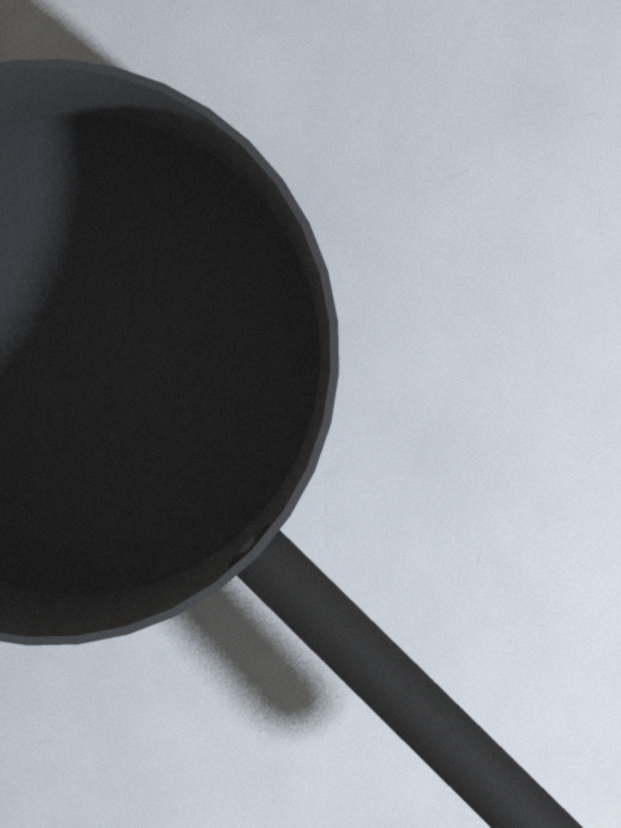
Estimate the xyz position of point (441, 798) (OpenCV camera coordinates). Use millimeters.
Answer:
(52, 152, 849)

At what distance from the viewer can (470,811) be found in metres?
0.849

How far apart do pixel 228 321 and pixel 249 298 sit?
0.012 metres

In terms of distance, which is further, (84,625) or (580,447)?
(580,447)

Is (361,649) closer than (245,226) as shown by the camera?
Yes

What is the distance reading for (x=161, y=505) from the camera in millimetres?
843

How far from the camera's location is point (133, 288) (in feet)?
2.760

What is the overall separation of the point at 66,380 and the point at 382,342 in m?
0.125

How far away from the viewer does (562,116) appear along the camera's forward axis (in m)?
0.844

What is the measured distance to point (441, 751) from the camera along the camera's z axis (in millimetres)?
717

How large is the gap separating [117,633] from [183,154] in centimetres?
20.7

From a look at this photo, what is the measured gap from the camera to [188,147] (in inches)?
33.08

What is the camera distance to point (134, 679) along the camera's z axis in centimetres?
84.8

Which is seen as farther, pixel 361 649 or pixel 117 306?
pixel 117 306

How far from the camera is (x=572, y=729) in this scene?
84.9cm

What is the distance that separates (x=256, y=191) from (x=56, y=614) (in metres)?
0.181

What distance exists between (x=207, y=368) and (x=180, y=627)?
10.3cm

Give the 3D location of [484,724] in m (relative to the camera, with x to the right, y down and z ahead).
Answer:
(0.069, 0.122, 0.849)

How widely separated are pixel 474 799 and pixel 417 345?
0.203 meters

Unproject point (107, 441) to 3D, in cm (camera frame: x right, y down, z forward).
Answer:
(-8.0, 1.1, 84.2)

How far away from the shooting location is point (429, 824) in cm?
84.9
